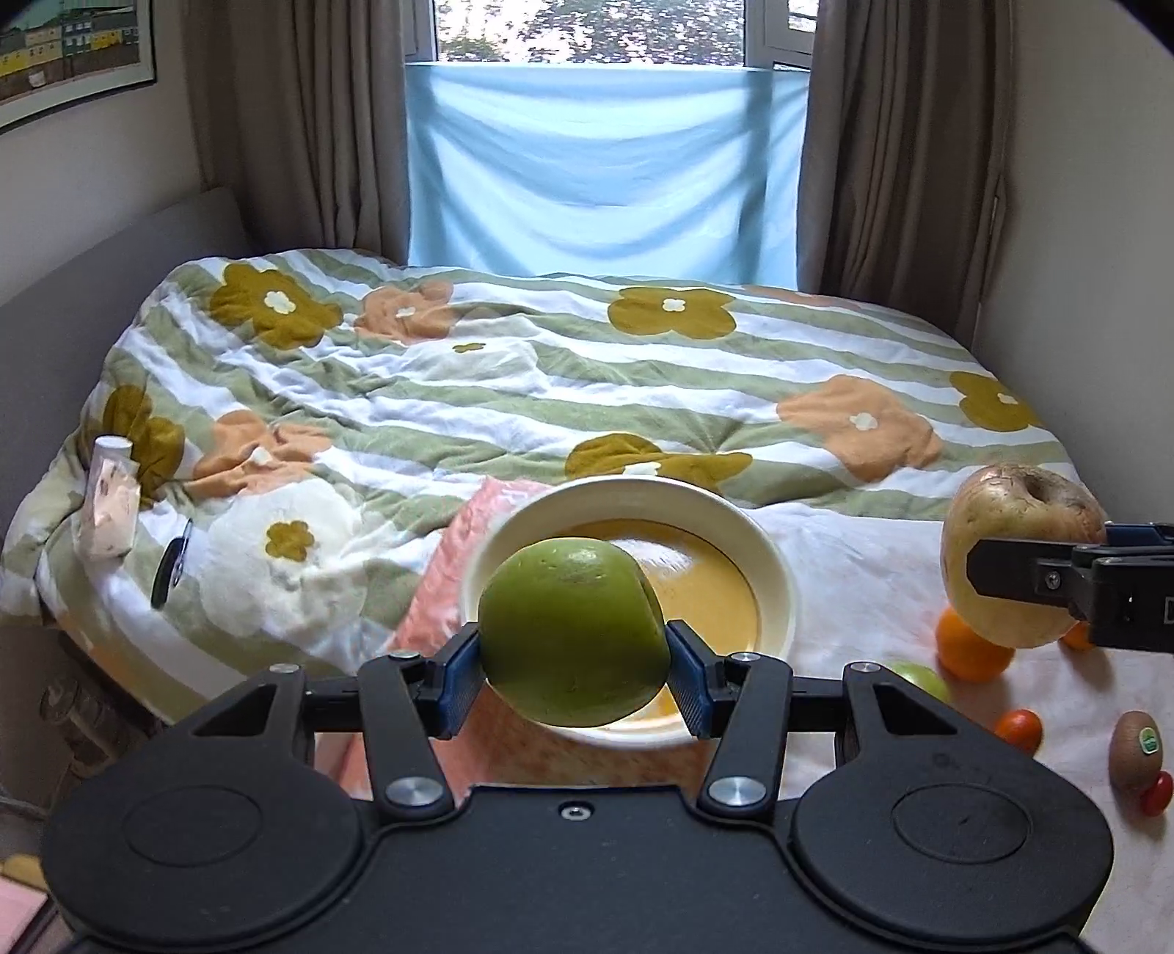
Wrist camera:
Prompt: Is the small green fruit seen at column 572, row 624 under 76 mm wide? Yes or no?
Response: Yes.

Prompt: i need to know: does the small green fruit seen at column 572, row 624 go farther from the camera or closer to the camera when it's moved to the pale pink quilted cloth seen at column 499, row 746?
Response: farther

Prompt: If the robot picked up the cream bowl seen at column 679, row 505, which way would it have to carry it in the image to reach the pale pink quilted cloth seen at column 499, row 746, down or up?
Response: down

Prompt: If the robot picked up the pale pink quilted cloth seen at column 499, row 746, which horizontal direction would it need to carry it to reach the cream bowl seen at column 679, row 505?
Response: right

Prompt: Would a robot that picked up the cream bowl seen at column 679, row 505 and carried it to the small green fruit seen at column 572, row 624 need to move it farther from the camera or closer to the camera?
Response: closer

